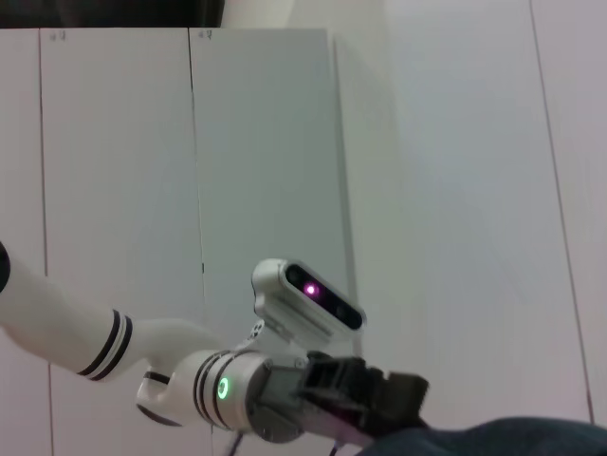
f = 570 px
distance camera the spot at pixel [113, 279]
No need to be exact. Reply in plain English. In camera coordinates, the spot at pixel [113, 279] has a depth of 1.3 meters.
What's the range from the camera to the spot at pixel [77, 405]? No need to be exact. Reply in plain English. The spot at pixel [77, 405] sits 1.3 meters from the camera.
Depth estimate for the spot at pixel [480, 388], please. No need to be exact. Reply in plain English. In camera coordinates, the spot at pixel [480, 388] has a depth of 0.7 meters.
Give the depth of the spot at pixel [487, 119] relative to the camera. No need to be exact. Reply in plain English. The range from the camera to the spot at pixel [487, 119] is 0.7 meters.
